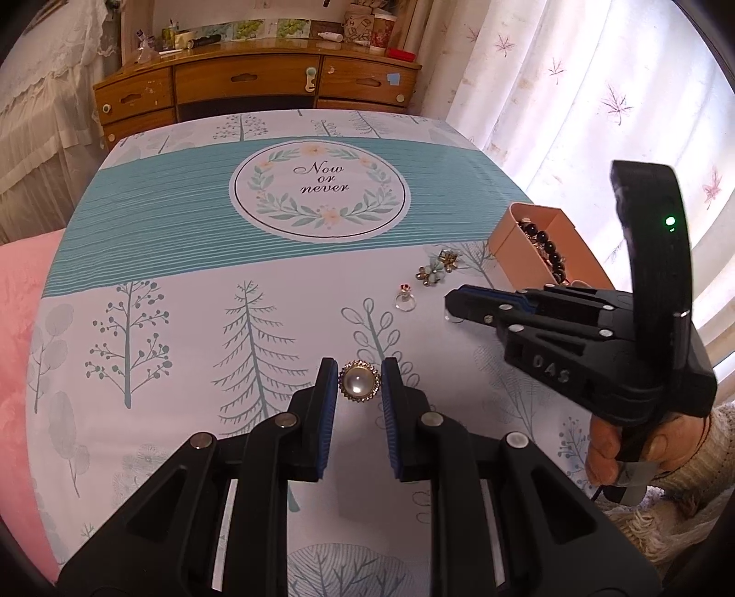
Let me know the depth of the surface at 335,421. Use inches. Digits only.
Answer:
6.3
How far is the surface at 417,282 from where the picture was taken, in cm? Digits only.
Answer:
23.6
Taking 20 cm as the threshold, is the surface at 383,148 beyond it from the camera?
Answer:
yes
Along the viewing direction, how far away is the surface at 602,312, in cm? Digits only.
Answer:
12.5
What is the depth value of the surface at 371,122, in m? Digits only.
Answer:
0.433
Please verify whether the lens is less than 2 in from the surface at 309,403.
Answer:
no
